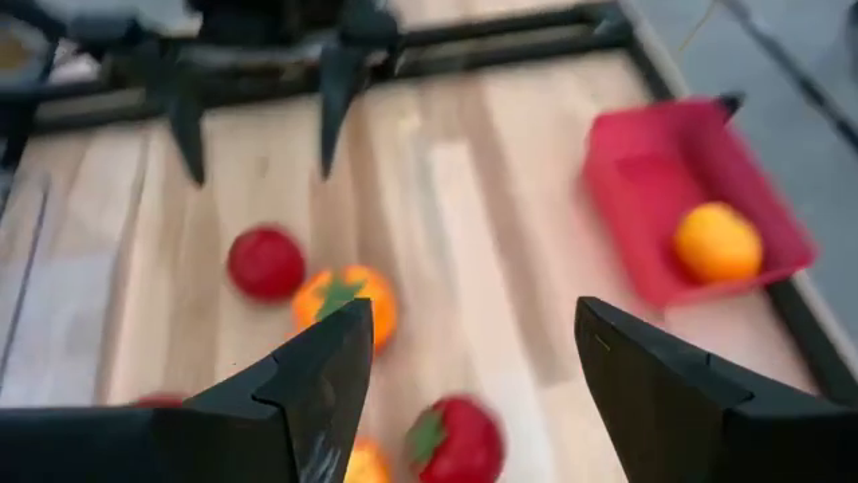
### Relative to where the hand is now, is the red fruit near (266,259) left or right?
left

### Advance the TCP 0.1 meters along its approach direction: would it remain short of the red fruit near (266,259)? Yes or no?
Yes.

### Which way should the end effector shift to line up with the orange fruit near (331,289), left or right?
left

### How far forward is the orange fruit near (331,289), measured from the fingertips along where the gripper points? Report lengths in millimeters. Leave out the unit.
209

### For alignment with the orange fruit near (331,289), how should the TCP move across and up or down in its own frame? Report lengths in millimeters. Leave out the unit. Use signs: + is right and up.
(-92, -93)

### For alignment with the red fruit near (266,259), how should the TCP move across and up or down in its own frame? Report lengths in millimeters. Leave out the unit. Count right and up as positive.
(-152, -79)

